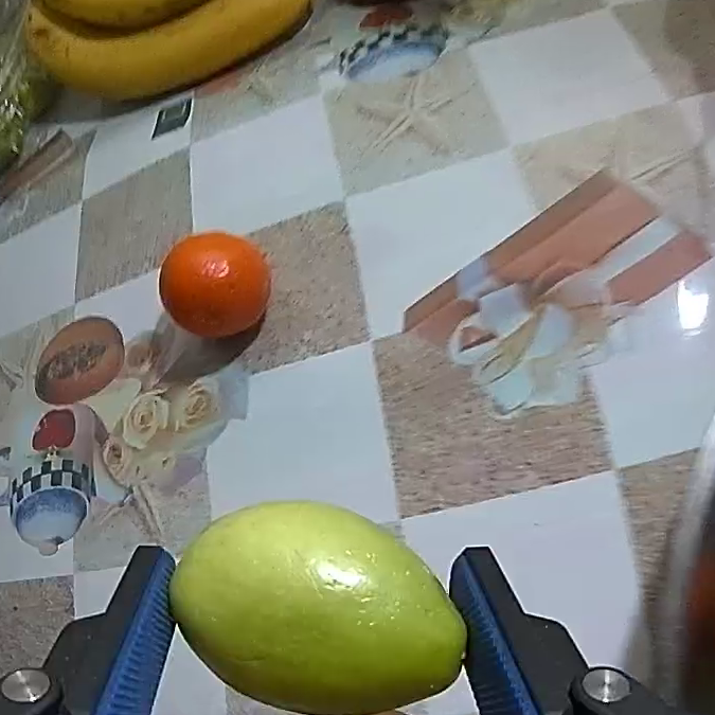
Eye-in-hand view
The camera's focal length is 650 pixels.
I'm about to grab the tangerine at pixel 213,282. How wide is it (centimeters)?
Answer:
3.9cm
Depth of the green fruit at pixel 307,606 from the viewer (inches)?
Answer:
3.9in
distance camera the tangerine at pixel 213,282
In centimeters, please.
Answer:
21.4cm
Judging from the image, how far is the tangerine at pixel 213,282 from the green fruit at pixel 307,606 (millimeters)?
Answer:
139mm
